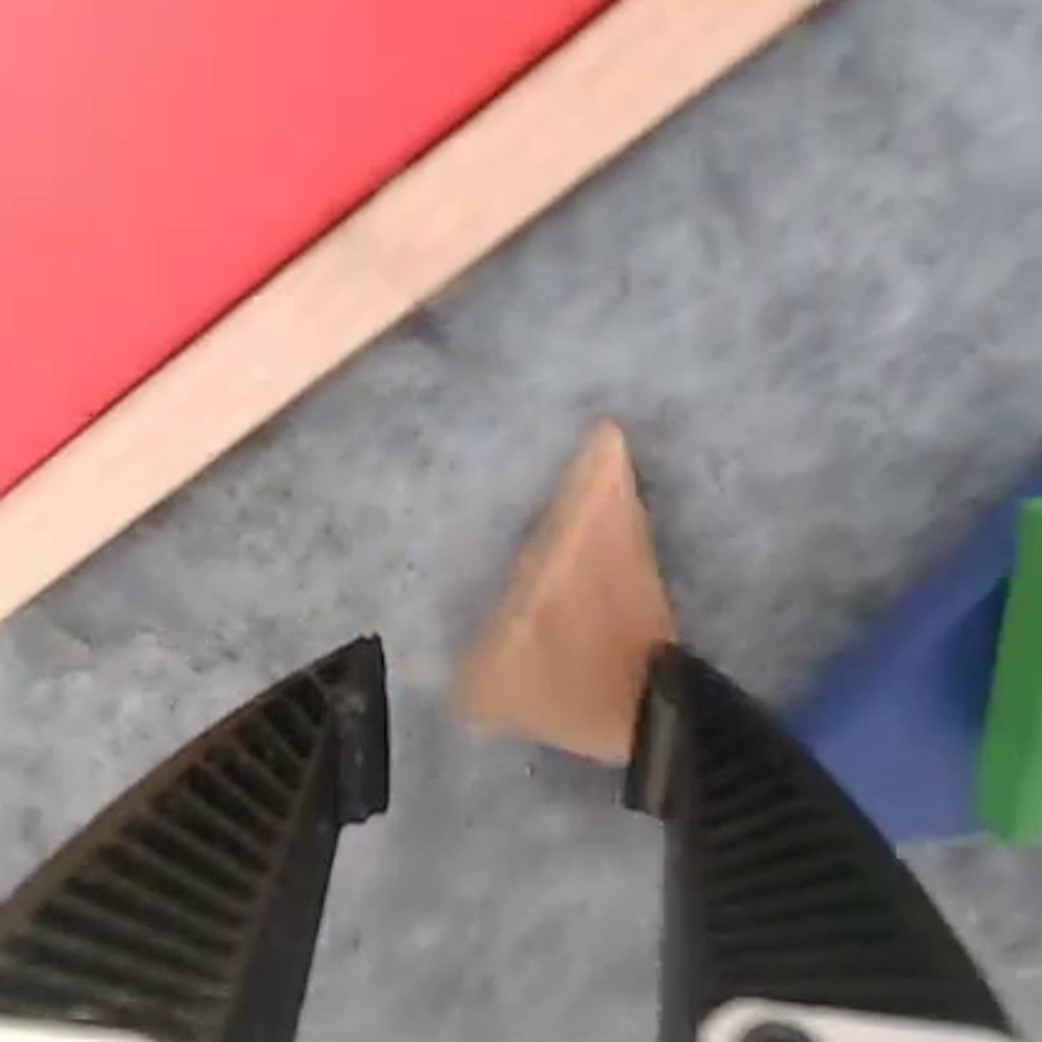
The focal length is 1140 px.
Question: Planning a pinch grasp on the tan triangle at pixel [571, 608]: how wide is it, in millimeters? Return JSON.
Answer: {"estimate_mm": 18}

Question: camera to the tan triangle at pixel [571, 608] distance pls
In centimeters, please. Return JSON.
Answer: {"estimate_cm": 12.0}

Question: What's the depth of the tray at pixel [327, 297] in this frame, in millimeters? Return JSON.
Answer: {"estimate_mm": 104}

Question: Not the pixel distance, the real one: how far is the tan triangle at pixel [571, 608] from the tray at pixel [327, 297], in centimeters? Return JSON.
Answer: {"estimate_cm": 4.2}

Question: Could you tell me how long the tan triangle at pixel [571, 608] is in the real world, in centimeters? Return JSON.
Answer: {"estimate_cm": 3.2}

